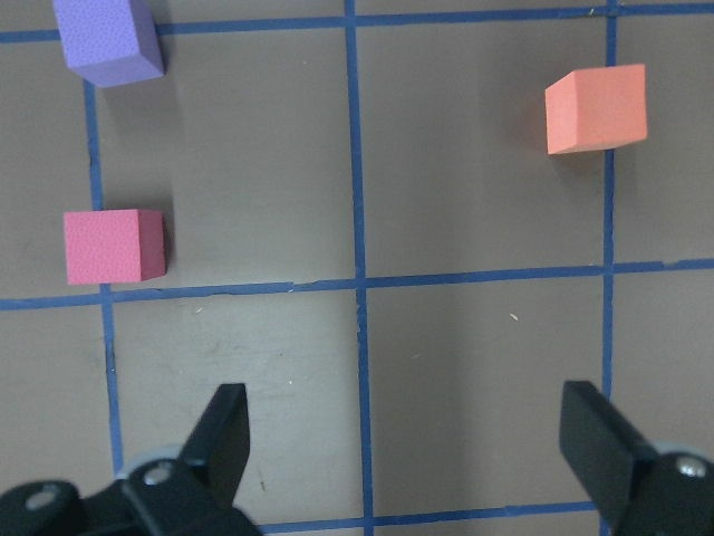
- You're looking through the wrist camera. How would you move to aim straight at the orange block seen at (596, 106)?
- 6.8 inches to the right / 4.4 inches up
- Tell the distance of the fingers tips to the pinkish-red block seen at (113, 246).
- 13.8 inches
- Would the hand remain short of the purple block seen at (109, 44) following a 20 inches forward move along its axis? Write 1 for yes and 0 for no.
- 0
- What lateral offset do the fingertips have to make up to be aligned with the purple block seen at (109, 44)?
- 8.7 inches to the left
